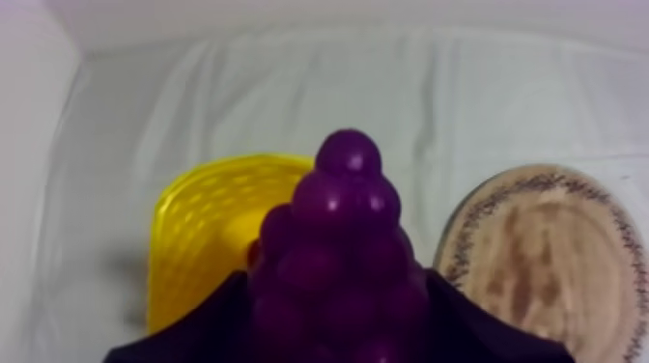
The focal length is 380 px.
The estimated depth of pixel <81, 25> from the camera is 19.2 inches.
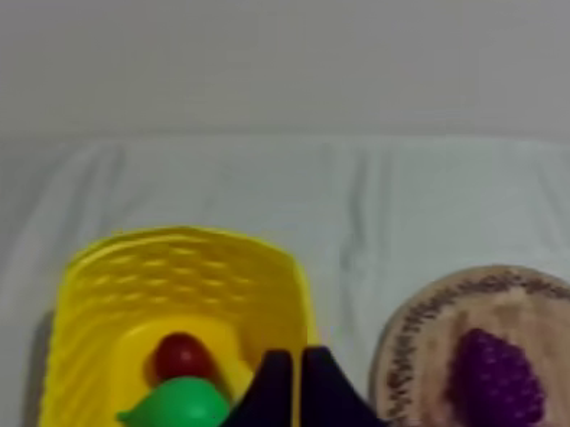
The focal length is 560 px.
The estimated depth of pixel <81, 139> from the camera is 28.1 inches.
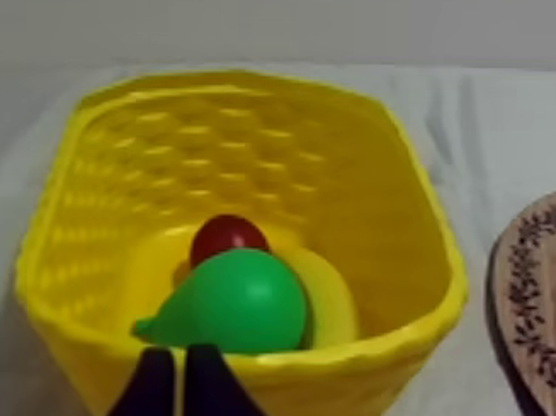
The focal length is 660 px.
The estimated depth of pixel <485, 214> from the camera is 19.8 inches.
